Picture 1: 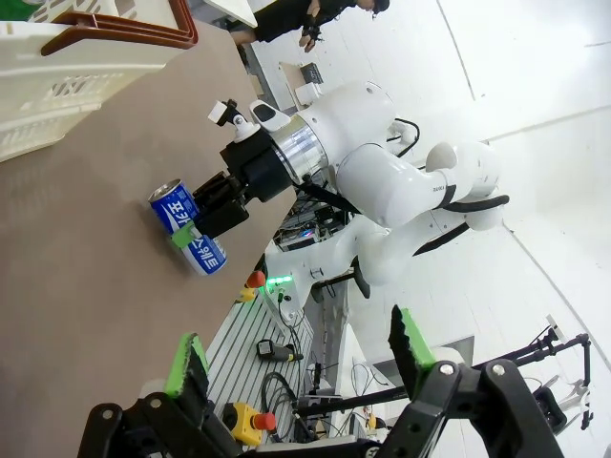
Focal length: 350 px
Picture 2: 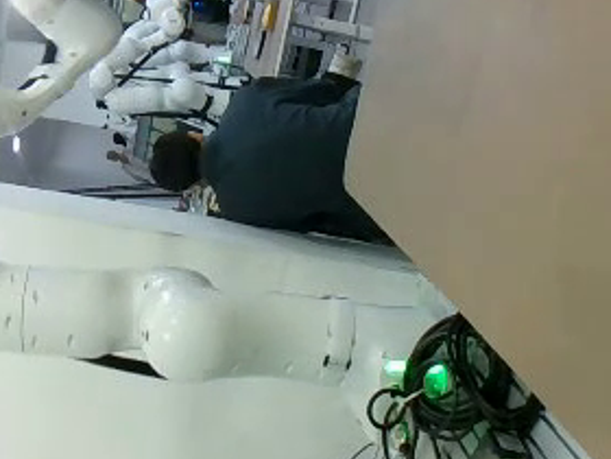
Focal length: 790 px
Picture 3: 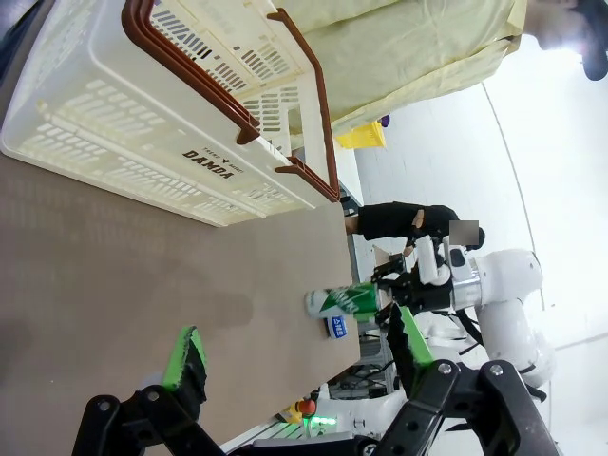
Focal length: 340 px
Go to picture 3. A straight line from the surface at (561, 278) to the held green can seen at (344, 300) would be 4.44m long.
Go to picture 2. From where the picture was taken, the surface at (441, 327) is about 0.94m away.
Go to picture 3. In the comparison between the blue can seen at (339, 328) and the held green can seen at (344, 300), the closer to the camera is the held green can.
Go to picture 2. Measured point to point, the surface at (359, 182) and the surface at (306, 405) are 1.05m apart.
